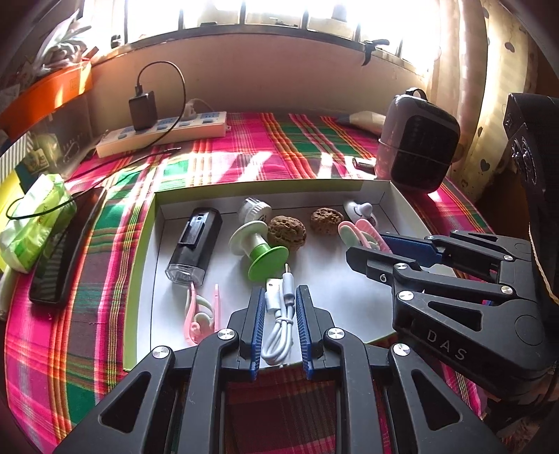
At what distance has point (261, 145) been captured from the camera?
310 mm

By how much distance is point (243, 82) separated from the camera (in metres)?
0.387

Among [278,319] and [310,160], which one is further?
[310,160]

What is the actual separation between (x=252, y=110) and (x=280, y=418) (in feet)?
1.757

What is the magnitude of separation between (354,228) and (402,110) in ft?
0.565

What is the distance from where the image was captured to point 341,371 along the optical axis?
6.0 cm

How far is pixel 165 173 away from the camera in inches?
9.54

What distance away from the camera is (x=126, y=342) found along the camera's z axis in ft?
0.277

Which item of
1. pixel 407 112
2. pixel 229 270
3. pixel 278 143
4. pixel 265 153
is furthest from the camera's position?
pixel 278 143

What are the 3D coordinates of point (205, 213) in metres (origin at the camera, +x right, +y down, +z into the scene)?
(-0.060, -0.020, 0.170)

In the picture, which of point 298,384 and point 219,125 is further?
point 219,125

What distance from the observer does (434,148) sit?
20.5 cm

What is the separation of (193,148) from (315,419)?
0.348 m

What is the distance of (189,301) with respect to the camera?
0.127 m

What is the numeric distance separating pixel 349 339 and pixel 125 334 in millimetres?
113

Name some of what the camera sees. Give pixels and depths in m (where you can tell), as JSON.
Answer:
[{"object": "black lighter-like case", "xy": [196, 244], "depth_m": 0.148}, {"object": "clip", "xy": [360, 234], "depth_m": 0.146}, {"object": "green-and-white spool", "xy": [259, 251], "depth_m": 0.146}, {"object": "white shallow box", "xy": [353, 187], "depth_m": 0.208}, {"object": "coiled white USB cable", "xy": [278, 327]}]

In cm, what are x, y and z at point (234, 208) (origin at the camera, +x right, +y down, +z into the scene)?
(-4.2, -2.7, 19.6)

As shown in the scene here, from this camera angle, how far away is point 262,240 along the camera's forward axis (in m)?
0.154
